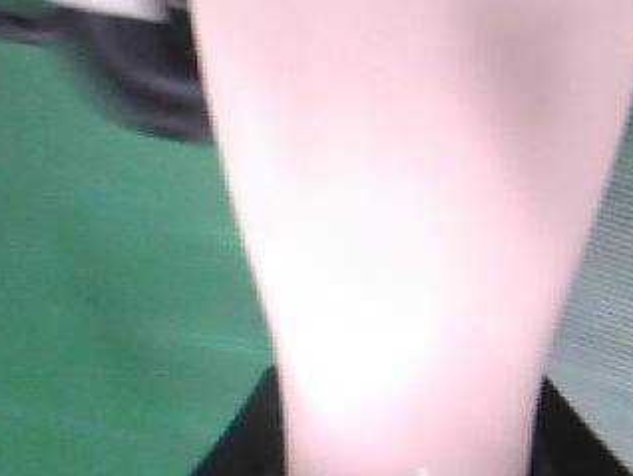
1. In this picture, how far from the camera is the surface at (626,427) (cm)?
17.2 centimeters
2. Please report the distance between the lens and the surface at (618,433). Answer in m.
0.173 meters
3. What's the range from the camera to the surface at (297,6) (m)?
0.090 meters
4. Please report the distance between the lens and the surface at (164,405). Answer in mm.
222 millimeters
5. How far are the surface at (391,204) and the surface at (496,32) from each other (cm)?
1.9 centimeters
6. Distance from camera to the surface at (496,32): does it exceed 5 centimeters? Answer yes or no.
yes
